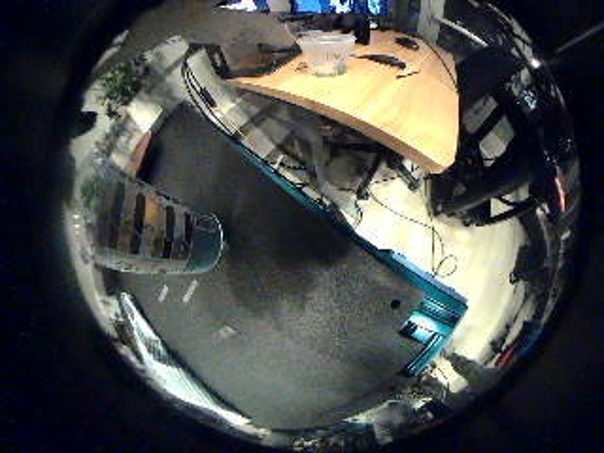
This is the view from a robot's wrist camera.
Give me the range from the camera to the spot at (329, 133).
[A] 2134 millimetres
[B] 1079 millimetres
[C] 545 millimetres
B
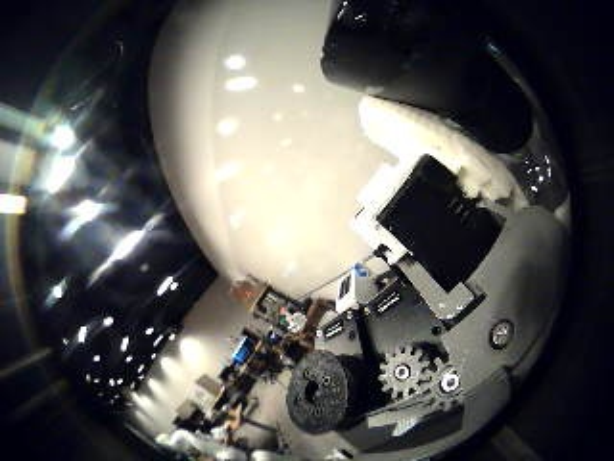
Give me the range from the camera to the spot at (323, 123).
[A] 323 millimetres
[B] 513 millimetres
B
